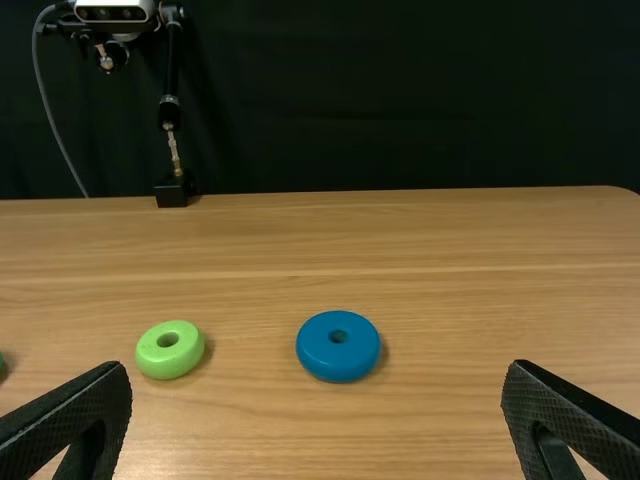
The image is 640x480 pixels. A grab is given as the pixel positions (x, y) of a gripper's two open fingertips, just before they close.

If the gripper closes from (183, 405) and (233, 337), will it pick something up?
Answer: No

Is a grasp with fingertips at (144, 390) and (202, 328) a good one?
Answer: Yes

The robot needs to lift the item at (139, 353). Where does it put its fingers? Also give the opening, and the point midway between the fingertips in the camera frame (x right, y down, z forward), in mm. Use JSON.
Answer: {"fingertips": [[124, 372], [216, 339]], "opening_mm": 74, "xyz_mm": [-116, 94, 318]}

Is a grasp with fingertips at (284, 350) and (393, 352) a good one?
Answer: Yes

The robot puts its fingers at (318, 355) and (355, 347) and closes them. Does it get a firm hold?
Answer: No

